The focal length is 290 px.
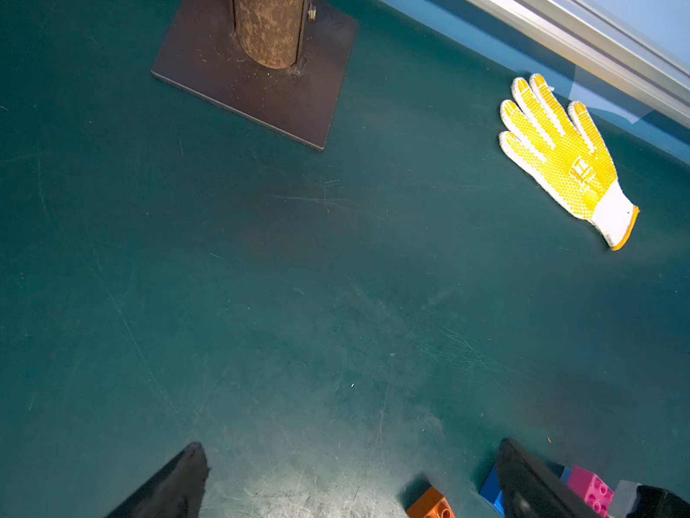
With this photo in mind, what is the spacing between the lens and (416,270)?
27.8 cm

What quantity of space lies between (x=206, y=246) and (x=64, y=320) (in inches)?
3.89

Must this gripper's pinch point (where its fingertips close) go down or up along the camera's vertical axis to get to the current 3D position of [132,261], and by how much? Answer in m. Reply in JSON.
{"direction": "up", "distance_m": 0.053}

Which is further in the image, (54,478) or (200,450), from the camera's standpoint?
(54,478)

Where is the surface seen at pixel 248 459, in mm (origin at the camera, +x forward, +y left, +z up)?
(211, 71, -139)

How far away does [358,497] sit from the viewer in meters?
0.226

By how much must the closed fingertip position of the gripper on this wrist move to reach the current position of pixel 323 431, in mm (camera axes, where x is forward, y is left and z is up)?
(136, 19, -76)

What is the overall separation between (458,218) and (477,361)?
0.137m

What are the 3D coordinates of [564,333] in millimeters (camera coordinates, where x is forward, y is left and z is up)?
(315, -246, -79)

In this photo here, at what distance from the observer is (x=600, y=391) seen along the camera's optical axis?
0.316m

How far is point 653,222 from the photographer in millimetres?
393

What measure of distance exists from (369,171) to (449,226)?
0.321 feet

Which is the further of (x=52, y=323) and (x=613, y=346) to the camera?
(x=613, y=346)

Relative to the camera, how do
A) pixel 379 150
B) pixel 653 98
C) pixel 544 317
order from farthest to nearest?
1. pixel 653 98
2. pixel 544 317
3. pixel 379 150

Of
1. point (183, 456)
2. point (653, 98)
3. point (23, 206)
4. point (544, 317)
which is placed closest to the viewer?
point (183, 456)

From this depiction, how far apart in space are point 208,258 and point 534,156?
36.3 centimetres

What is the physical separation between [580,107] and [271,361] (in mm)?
469

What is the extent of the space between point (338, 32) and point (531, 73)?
0.845 feet

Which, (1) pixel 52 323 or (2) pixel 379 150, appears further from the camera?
(2) pixel 379 150

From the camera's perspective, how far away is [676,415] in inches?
13.54

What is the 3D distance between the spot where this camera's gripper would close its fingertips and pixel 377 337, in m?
0.165

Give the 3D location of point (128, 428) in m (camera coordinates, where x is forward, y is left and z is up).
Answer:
(0.196, 0.147, -0.108)

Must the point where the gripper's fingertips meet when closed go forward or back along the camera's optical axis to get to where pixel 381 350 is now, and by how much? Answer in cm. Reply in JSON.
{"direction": "forward", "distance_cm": 16.1}

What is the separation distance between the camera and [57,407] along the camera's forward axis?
188mm

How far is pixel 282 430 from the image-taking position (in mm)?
220

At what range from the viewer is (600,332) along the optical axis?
33.0 cm

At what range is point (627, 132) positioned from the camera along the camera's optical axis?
1.354ft
